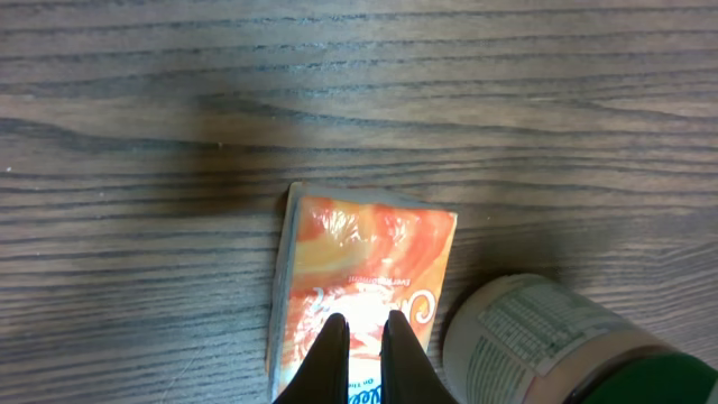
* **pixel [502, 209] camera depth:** 0.15m
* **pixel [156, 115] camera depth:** 0.11m
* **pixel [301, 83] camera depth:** 0.12m
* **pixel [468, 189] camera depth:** 0.15m
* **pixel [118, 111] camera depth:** 0.11m
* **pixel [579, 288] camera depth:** 0.17m
